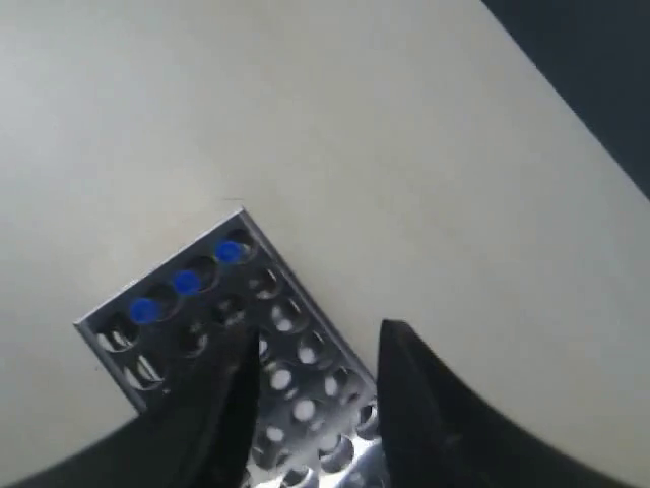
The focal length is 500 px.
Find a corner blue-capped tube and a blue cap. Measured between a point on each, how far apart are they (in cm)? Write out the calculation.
Corner blue-capped tube: at (229, 253), depth ~ 25.2 cm
Blue cap: at (186, 280), depth ~ 24.6 cm
Difference in the image plane ~ 2.3 cm
Depth difference = 25.2 - 24.6 = 0.6 cm
Total distance = sqrt(difference in the image plane**2 + depth difference**2) = sqrt(2.3**2 + 0.6**2) = 2.4 cm
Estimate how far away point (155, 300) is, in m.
0.274
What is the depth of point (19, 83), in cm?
36.6
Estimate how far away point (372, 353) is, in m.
0.374
